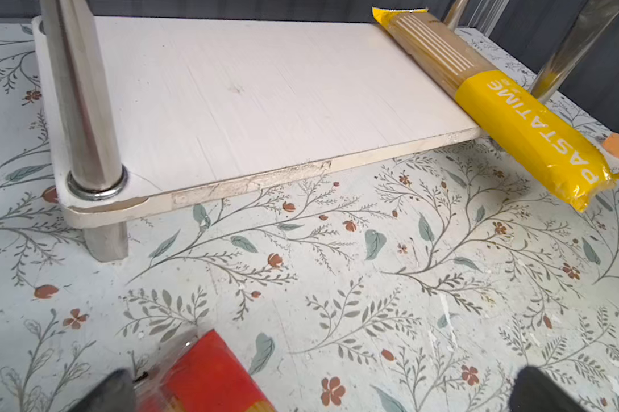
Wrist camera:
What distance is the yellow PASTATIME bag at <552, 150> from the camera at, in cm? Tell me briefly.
The distance between the lens and the yellow PASTATIME bag at <552, 150> is 34.2 centimetres.
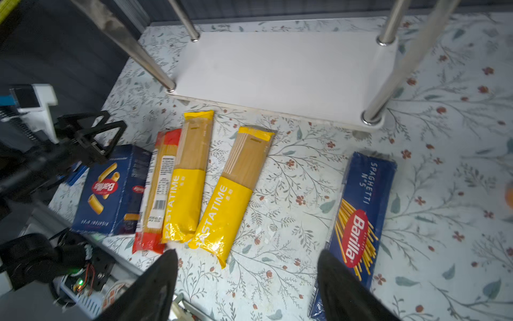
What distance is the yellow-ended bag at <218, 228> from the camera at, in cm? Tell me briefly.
The distance between the lens and the yellow-ended bag at <218, 228> is 36.3 centimetres.
